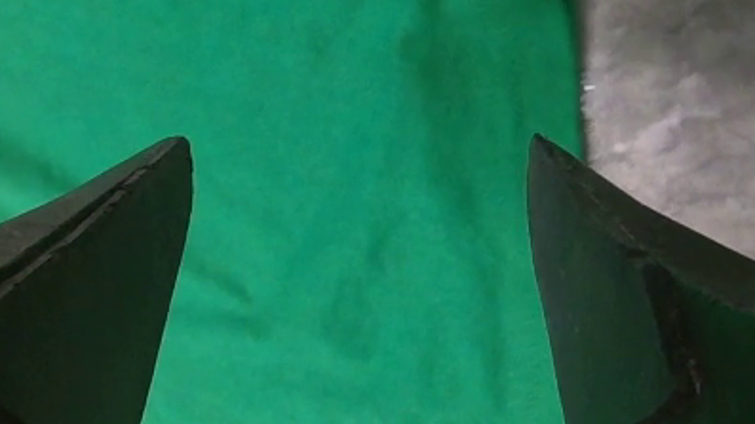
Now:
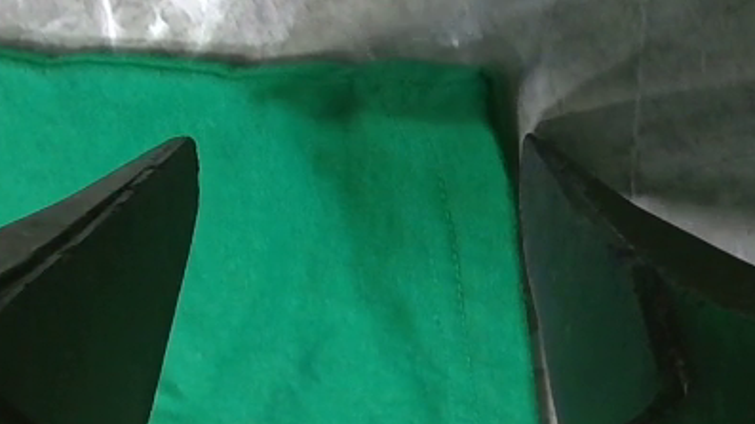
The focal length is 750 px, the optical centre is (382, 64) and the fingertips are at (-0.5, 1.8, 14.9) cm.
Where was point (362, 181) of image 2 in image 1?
[442, 65]
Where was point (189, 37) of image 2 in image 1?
out of view
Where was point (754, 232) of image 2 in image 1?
out of view
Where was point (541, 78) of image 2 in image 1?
out of view
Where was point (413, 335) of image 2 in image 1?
[477, 218]
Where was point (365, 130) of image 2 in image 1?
[449, 16]
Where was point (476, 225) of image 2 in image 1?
[542, 106]
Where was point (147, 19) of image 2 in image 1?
out of view
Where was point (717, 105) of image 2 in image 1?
out of view
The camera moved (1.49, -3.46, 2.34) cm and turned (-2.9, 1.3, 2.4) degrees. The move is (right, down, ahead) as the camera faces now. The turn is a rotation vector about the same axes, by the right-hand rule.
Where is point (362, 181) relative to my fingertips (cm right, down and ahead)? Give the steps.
Same point in image 1: (442, 65)
Lens distortion: small
With the camera's turn undone = (442, 65) rotated by (2.9, -1.3, -2.4) degrees = (424, 25)
Disparity in y = 25 - 181 = -156 px
Pixels from centre = 25 - 64 = -39 px
Depth = (focal length * move down - pixels from centre * move ahead) / disparity = (750 * (-3.46) - (-39) * 2.34) / (-156) = (-2595 - (-91.26)) / (-156) = -2503.74 / (-156) = 16.0 cm
Right of the camera = (x - centre x) * depth / focal length = (362 - 382) * 16.0 / 750 = -0.4 cm
Down from the camera = (y - centre y) * depth / focal length = (181 - 64) * 16.0 / 750 = 2.5 cm
From the fingertips = (right, down, depth) - fingertips = (-0.4, 2.5, 16.0) - (-0.5, 1.8, 14.9) = (0.1, 0.7, 1.1) cm
Would the fingertips close on that exact spot? maybe
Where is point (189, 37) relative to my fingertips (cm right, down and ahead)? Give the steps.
Same point in image 1: out of view, so can't triangulate
Depth ~ 16.9 cm
Right of the camera = (x - centre x) * depth / focal length = (189 - 382) * 16.9 / 750 = -4.3 cm
Down from the camera = (y - centre y) * depth / focal length = (37 - 64) * 16.9 / 750 = -0.6 cm
From the fingertips = (right, down, depth) - fingertips = (-4.3, -0.6, 16.9) - (-0.5, 1.8, 14.9) = (-3.8, -2.4, 2.0) cm
Would the fingertips close on that exact spot? no
